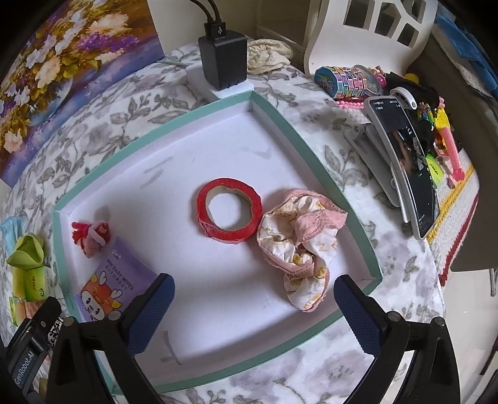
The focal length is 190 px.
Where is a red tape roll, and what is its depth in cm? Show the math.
Pixel: (222, 185)
Endpoints: (197, 198), (259, 222)
Span in pixels = √((259 - 197)² + (222 - 198)²) = 66 px
Actual span ≈ 5.5 cm
Depth = focal length · actual span / span in pixels = 190 · 5.5 / 66 = 15.8 cm
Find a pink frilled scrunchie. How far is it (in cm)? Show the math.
Pixel: (308, 215)
Endpoints: (256, 237), (333, 258)
Span in pixels = √((333 - 256)² + (258 - 237)²) = 80 px
Actual span ≈ 5.9 cm
Depth = focal length · actual span / span in pixels = 190 · 5.9 / 80 = 14.0 cm
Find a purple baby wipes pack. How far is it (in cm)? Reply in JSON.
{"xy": [120, 278], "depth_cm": 13.4}
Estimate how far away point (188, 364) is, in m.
0.13
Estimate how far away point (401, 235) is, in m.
0.17
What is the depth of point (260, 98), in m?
0.18
